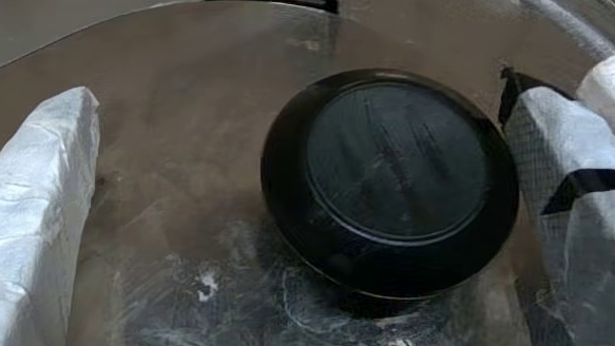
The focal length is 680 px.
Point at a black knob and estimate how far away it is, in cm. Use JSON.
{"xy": [390, 193], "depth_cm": 11.4}
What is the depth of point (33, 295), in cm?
8.3
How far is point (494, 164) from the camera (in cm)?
11.8
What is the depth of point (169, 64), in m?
0.151
